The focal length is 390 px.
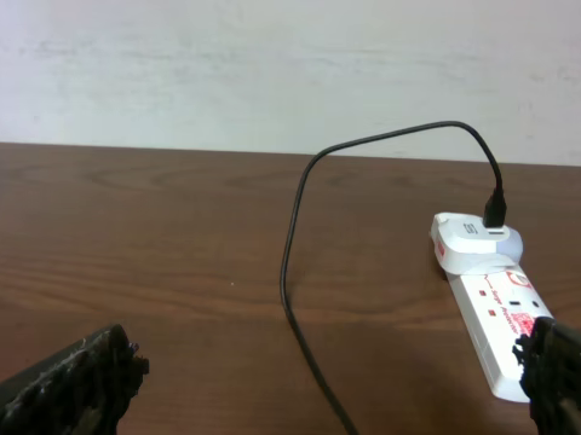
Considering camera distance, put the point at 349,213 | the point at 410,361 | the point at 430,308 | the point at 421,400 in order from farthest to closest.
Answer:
1. the point at 349,213
2. the point at 430,308
3. the point at 410,361
4. the point at 421,400

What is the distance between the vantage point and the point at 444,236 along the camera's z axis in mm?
330

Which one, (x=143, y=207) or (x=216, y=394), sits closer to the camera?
(x=216, y=394)

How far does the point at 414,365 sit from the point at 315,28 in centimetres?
43.4

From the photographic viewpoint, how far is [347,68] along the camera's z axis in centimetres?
53.9

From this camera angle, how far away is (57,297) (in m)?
0.36

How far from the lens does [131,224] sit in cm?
45.3

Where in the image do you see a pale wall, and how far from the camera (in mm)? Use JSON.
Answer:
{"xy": [299, 61], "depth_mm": 540}

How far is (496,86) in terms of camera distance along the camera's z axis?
21.04 inches

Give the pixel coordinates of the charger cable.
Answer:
(285,261)

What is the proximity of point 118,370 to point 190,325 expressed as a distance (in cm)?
24.4

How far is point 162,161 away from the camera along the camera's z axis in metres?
0.60

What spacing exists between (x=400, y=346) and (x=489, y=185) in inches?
12.37

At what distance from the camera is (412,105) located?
0.56 metres

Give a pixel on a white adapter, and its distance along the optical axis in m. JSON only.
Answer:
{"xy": [465, 237], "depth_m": 0.318}

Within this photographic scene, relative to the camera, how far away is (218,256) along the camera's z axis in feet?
1.30

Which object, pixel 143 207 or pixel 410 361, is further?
pixel 143 207

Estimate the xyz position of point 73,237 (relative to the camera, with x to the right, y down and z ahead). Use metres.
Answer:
(-0.231, 0.021, 0.436)

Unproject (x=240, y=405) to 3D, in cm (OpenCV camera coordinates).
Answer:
(-3.2, 12.3, 26.0)

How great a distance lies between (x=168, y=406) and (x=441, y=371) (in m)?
0.19

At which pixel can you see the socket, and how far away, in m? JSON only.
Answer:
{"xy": [496, 317], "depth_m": 0.281}
